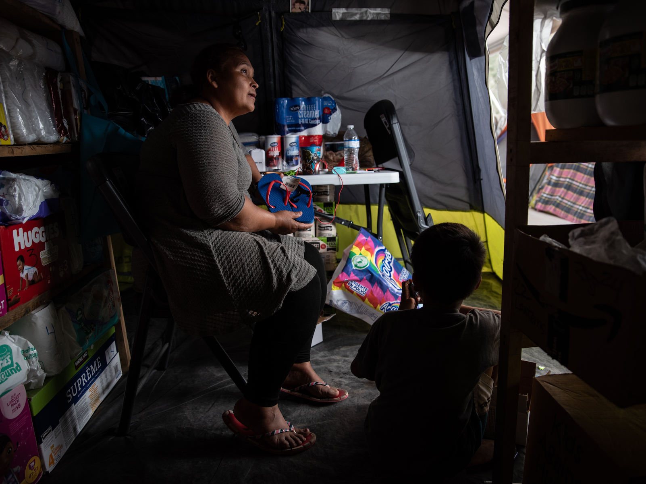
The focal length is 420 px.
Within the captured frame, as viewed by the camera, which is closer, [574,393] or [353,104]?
[574,393]

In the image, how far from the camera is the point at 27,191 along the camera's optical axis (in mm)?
1078

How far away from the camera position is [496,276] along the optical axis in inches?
103

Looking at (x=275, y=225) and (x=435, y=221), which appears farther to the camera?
(x=435, y=221)

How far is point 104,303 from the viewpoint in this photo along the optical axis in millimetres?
1462

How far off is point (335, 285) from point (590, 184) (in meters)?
3.30

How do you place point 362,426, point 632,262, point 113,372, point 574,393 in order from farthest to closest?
point 113,372 > point 362,426 > point 574,393 > point 632,262

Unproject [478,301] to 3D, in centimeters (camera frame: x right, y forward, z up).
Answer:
(83, 222, -32)

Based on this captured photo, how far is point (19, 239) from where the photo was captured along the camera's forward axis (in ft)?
3.54

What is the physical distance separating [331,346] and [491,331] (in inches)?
40.8

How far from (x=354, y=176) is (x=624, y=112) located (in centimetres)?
133

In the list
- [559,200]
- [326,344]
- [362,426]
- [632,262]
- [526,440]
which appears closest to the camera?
[632,262]

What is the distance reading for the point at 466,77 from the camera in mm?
2491

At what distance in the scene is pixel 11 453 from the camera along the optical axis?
988 millimetres

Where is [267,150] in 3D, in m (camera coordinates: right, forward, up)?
(-0.26, 2.03, 0.44)

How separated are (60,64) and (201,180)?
0.75 metres

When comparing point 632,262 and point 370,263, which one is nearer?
point 632,262

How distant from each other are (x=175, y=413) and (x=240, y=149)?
87cm

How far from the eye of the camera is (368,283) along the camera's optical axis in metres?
1.76

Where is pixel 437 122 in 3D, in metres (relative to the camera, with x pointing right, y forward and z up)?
(0.72, 2.62, 0.76)

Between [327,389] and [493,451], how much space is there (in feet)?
1.81

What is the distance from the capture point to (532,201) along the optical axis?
14.6 ft

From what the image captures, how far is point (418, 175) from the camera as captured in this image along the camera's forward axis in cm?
271
